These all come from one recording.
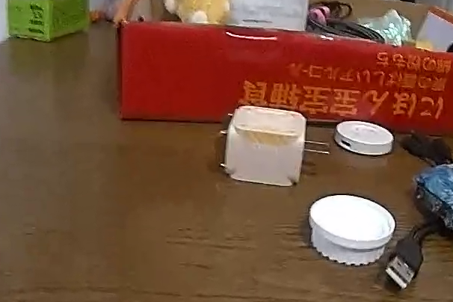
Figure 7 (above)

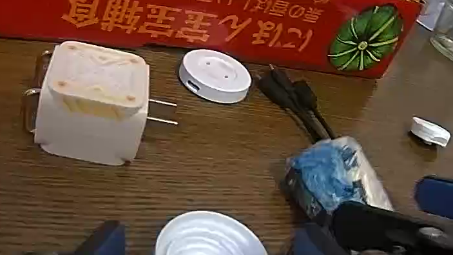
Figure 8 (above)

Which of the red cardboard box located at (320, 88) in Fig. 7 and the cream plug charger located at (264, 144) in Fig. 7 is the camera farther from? red cardboard box
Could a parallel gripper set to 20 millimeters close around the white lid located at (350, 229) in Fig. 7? No.
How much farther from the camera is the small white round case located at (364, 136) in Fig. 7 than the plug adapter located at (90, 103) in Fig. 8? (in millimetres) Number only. 202
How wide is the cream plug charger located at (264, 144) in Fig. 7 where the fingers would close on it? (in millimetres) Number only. 43
